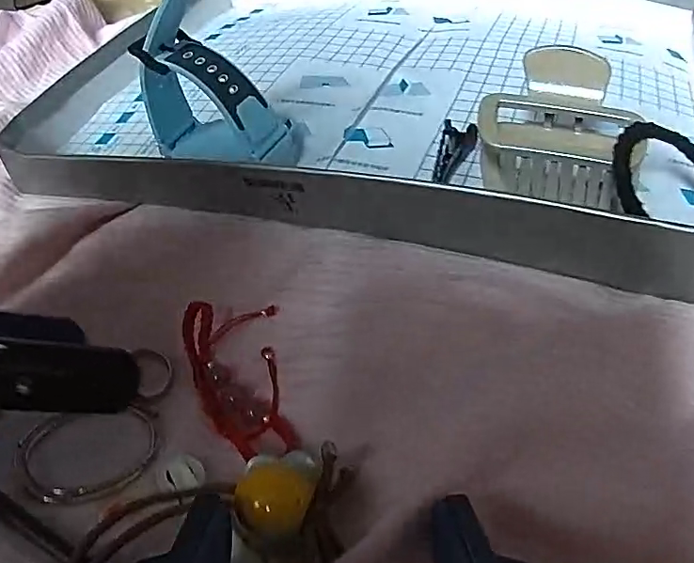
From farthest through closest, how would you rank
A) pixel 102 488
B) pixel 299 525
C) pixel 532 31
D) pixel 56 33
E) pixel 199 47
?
pixel 56 33 > pixel 532 31 > pixel 199 47 > pixel 102 488 > pixel 299 525

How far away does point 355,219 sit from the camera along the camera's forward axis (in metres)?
0.201

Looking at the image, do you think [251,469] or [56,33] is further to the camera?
[56,33]

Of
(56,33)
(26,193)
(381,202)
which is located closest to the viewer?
(381,202)

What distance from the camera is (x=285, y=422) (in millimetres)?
153

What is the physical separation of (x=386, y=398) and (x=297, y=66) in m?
0.223

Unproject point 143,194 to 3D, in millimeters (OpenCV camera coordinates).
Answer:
(-88, -40, 240)

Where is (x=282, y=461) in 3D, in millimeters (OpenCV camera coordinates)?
(-15, 41, 127)

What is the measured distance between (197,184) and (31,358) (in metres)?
0.113

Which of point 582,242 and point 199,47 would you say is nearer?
point 582,242

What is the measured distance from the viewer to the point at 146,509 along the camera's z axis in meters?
0.130

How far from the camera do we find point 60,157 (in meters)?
0.240

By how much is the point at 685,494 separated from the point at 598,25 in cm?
30.3

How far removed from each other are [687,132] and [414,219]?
0.505 ft

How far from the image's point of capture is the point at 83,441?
152mm

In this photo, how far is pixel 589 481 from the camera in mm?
125

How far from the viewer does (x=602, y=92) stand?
195 mm

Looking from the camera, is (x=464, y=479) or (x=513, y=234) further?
(x=513, y=234)

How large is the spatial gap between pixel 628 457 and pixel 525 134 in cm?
11.4

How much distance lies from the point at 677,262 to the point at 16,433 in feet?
0.676

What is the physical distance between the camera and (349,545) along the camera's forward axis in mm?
121

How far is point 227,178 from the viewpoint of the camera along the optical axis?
21.0cm

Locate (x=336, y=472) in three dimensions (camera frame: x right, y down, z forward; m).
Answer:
(-0.003, 0.047, 0.137)
